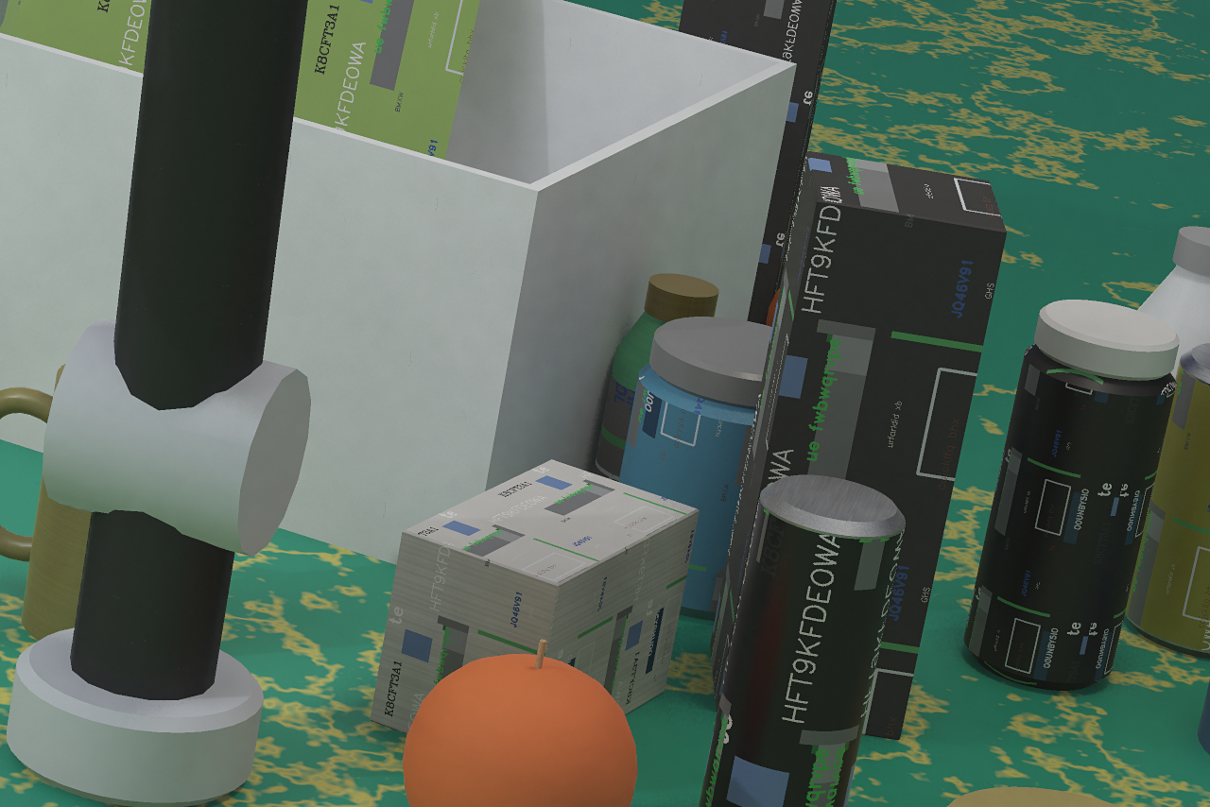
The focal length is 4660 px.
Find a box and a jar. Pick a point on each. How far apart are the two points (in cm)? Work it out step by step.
Box: pixel (873, 374), depth ~ 177.0 cm
Jar: pixel (1072, 494), depth ~ 186.7 cm
Gap in the image plane ~ 9.7 cm
Depth gap = 186.7 - 177.0 = 9.7 cm
Total distance = sqrt(gap in the image plane**2 + depth gap**2) = sqrt(9.7**2 + 9.7**2) = 13.7 cm
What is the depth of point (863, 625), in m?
1.660
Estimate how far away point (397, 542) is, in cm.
190.2
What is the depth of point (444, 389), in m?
1.878
